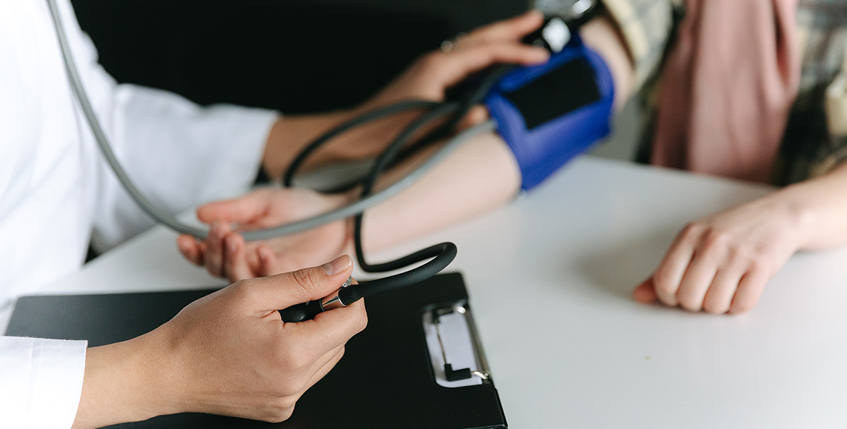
<question>Seen from the camera, which is farther off, the metal clip on clipboard at pixel column 454, row 346 or the blood pressure cuff at pixel column 552, row 110?</question>
<answer>the blood pressure cuff</answer>
<question>will need to grip the blood pressure cuff at pixel column 552, row 110, how wide is it
Give it in mm.</question>
<answer>~136 mm</answer>
